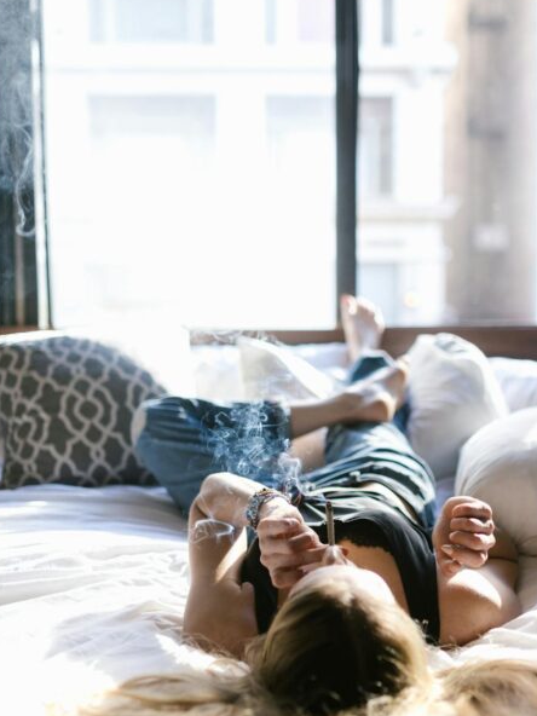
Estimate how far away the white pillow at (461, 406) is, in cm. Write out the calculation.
Endpoints: (442, 332), (442, 480)
Physical span ≈ 39.2 cm
Apparent span = 480 - 332 = 148 px
Focal length ≈ 910 px
Depth = focal length · physical span / apparent span = 910 · 39.2 / 148 = 241.0 cm
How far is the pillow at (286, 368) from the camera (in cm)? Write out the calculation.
Endpoints: (240, 368), (335, 382)
Physical span ≈ 25.7 cm
Apparent span = √((335 - 240)² + (382 - 368)²) = 96 px
Depth = focal length · physical span / apparent span = 910 · 25.7 / 96 = 243.6 cm
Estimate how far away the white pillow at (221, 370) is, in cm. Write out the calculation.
Endpoints: (218, 345), (218, 402)
Physical span ≈ 16.4 cm
Apparent span = 402 - 345 = 57 px
Depth = focal length · physical span / apparent span = 910 · 16.4 / 57 = 261.8 cm
